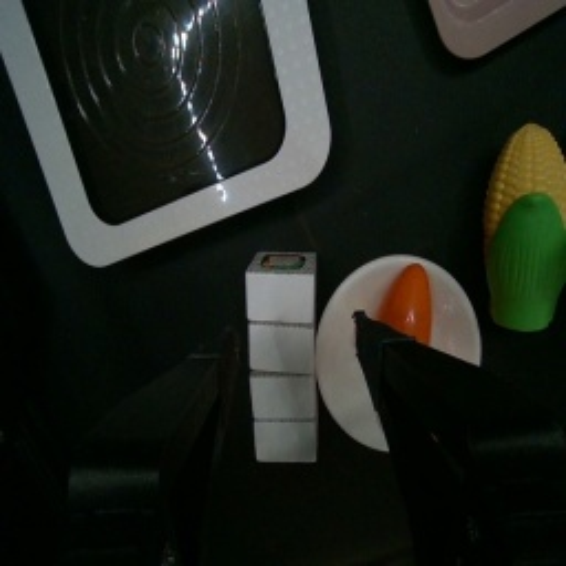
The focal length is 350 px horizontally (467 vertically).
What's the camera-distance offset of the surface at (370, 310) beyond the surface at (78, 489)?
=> 6.6 inches
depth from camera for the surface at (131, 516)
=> 2.7 inches
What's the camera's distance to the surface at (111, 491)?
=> 2.7 inches
